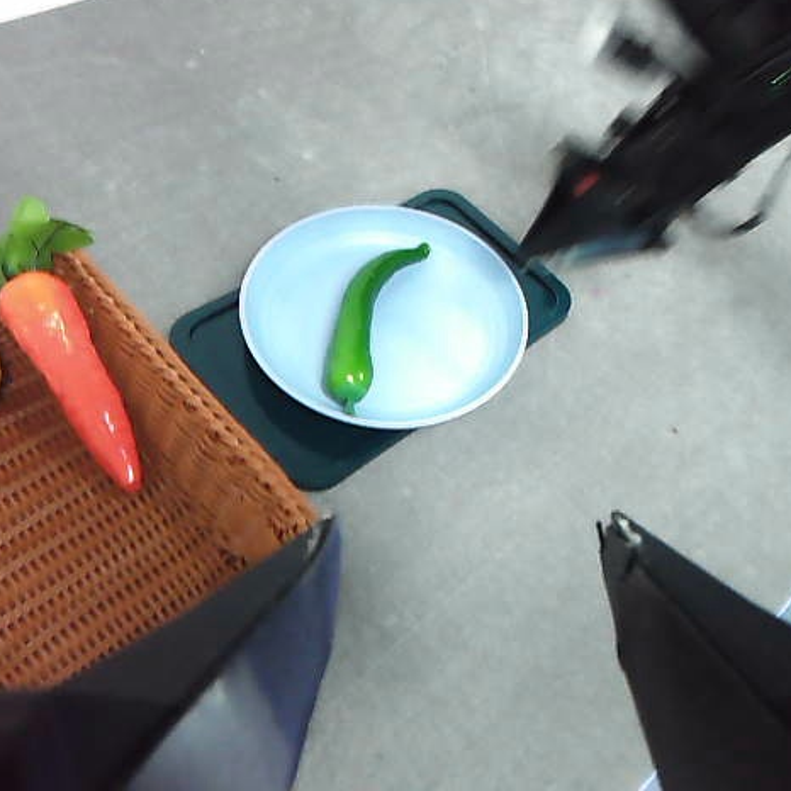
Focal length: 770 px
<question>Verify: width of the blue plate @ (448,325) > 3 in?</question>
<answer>yes</answer>
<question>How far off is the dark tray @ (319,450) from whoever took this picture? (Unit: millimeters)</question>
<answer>494</answer>
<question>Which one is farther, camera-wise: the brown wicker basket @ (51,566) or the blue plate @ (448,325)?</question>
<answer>blue plate</answer>
